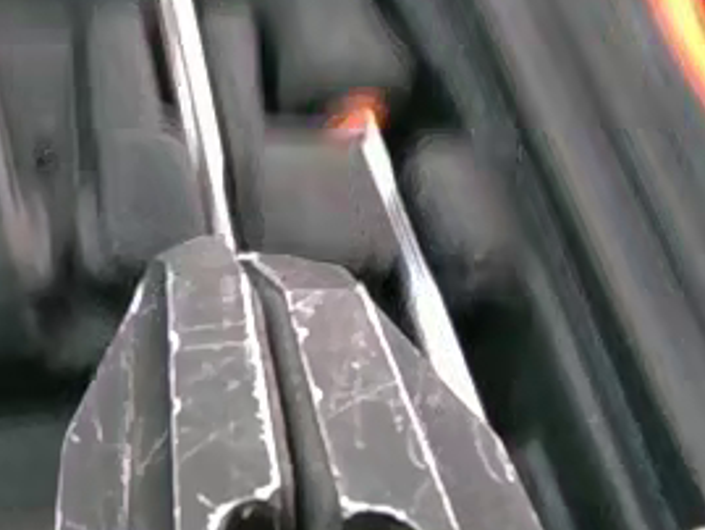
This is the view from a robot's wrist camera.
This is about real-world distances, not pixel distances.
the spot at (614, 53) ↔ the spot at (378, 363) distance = 9.6 centimetres
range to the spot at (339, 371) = 7.2 centimetres
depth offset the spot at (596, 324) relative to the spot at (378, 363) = 5.9 centimetres
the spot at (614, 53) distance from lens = 15.6 centimetres
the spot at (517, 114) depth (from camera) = 14.6 centimetres
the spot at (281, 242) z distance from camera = 11.2 centimetres
